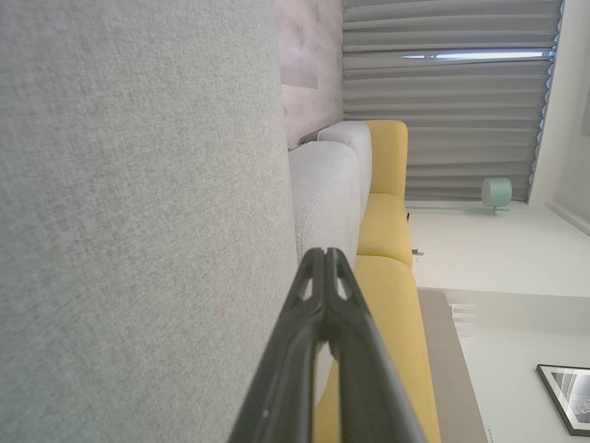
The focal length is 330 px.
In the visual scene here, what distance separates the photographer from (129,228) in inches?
5.53

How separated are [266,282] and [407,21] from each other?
3.61 metres

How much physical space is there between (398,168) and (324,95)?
0.86m

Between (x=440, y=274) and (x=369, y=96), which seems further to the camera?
(x=369, y=96)

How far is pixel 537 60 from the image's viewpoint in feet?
9.52

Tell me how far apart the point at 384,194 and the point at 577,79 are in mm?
2170

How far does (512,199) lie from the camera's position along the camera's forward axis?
3368 mm

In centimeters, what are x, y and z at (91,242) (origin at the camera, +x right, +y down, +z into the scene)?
(-7.5, 0.8, 12.4)

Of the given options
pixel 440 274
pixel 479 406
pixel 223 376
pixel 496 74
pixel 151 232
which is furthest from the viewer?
pixel 496 74

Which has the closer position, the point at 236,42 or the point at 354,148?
the point at 236,42

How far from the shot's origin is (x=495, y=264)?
2.14m

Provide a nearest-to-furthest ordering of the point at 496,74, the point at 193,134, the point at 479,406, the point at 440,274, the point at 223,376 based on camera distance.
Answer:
the point at 193,134
the point at 223,376
the point at 479,406
the point at 440,274
the point at 496,74

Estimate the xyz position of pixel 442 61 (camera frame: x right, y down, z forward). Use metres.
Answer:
(1.456, -1.581, 3.118)

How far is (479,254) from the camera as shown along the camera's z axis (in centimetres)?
229.0

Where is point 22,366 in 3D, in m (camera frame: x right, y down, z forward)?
(-0.085, 0.045, 0.103)

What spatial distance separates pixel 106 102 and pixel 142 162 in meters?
0.03

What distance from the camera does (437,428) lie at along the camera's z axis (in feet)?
2.76

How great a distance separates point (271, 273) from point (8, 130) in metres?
0.22

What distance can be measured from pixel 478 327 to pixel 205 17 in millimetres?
2241

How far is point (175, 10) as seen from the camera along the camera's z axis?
6.59 inches

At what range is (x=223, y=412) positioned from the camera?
21.3 cm

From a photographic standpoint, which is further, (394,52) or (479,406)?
(394,52)

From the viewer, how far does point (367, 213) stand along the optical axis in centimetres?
229.5
